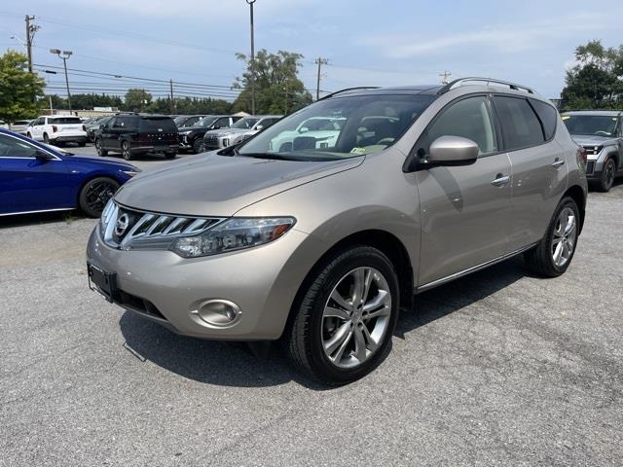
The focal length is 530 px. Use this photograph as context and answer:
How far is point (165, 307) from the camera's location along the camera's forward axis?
2.67 meters

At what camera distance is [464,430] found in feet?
8.57

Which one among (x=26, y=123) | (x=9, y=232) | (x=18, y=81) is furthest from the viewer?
(x=26, y=123)

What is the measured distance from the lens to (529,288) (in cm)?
479

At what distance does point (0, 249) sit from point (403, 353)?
5113 millimetres

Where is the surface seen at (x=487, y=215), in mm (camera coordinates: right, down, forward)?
(1265, -130, 3801)

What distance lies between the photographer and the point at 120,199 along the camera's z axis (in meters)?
3.20

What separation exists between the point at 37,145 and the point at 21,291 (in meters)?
3.56

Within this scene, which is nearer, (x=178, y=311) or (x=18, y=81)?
(x=178, y=311)

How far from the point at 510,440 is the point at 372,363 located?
0.87 metres

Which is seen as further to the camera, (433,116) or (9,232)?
(9,232)

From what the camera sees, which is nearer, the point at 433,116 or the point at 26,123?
the point at 433,116

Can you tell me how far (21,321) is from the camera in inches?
156

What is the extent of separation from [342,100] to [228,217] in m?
2.02

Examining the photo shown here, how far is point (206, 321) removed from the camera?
265 centimetres

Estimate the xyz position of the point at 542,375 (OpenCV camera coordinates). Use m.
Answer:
(1.39, 0.85, 3.18)

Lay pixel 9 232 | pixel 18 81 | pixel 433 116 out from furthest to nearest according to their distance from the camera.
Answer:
pixel 18 81 > pixel 9 232 > pixel 433 116

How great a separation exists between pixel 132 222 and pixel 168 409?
1.03m

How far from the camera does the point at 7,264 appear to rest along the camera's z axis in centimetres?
557

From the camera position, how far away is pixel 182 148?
73.6 feet

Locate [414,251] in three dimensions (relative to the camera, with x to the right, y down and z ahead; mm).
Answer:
(633, 111, 3254)

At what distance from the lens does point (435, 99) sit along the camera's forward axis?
3643 mm

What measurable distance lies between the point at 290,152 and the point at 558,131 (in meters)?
2.78
